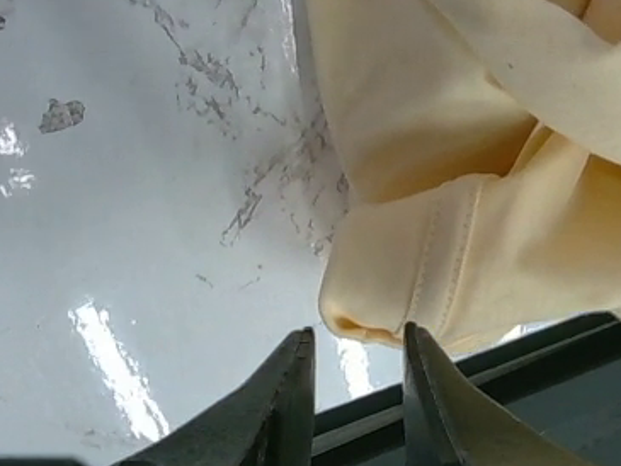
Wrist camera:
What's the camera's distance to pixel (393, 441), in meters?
0.282
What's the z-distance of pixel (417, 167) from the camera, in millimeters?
167
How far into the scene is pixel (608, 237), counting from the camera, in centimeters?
16.3
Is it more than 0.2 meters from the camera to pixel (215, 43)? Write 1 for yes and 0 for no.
0
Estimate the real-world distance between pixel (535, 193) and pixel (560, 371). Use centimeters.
17.2
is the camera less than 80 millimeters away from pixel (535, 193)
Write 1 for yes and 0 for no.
0
